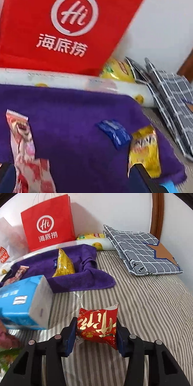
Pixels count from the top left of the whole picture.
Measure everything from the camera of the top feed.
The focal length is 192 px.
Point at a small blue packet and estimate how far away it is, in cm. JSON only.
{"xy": [114, 133], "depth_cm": 32.0}
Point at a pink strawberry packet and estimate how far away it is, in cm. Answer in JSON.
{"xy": [32, 184], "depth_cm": 18.3}
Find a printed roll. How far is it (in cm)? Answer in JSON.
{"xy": [7, 81], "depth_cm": 28.2}
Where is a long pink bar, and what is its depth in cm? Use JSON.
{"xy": [21, 134], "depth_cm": 23.0}
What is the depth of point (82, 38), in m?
0.342
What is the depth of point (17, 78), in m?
0.291
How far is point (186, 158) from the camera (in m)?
0.393
